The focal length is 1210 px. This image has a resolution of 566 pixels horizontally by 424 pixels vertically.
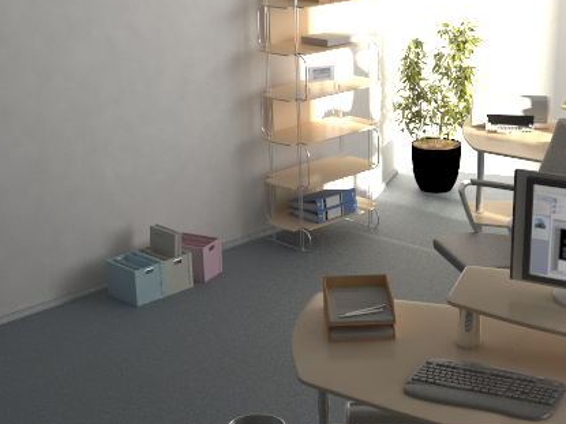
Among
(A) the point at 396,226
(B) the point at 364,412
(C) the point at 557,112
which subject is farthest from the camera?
(C) the point at 557,112

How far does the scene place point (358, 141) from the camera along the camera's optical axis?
7.68m

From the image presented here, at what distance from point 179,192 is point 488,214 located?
1709 mm

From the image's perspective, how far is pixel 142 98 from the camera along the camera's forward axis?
645 cm

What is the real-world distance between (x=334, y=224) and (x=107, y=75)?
5.97 ft

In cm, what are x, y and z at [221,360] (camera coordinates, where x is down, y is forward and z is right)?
(69, 560, -28)

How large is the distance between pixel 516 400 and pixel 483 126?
3.30m

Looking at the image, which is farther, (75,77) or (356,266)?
(356,266)

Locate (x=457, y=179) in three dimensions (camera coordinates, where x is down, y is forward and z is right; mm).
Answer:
(-224, 8239, 1192)

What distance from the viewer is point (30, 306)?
20.4 feet

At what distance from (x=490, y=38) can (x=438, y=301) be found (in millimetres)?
2562

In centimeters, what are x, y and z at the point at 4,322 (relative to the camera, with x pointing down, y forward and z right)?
(55, 610, -137)

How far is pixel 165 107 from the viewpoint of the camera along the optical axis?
6.56 meters

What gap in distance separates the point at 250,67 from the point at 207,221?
2.95ft

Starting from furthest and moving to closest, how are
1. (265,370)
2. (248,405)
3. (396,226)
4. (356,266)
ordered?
1. (396,226)
2. (356,266)
3. (265,370)
4. (248,405)

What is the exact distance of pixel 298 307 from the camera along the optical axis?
618 centimetres

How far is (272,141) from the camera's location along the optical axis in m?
6.85

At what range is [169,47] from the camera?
256 inches

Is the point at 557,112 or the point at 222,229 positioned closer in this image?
the point at 222,229

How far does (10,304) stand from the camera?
6140 mm

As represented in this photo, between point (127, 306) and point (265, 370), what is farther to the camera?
point (127, 306)

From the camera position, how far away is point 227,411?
5.12m

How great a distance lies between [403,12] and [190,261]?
108 inches
